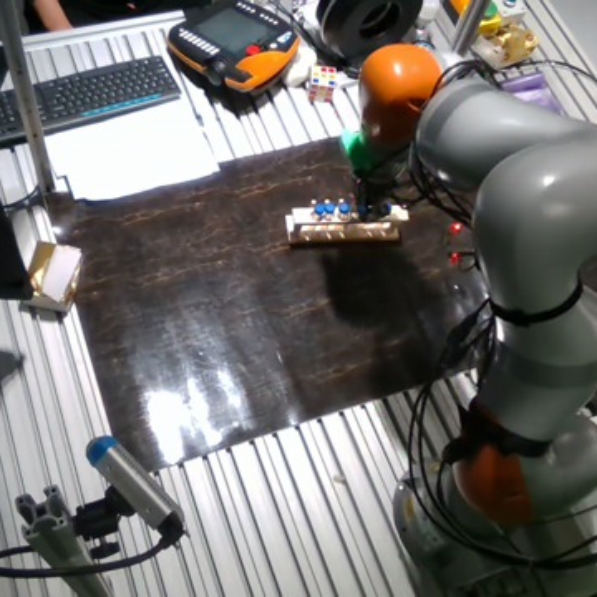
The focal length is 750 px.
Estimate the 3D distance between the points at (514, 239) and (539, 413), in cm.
24.3
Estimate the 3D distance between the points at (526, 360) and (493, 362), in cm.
6.7
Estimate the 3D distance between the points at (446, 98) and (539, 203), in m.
0.263
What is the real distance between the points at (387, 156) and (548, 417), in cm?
51.5
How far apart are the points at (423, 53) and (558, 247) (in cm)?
44.6
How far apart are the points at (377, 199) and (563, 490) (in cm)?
62.0
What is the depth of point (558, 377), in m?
0.879
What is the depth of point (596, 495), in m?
0.980
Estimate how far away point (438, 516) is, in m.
1.178
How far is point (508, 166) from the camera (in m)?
0.815
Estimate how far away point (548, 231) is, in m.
0.773
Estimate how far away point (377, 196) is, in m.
1.370
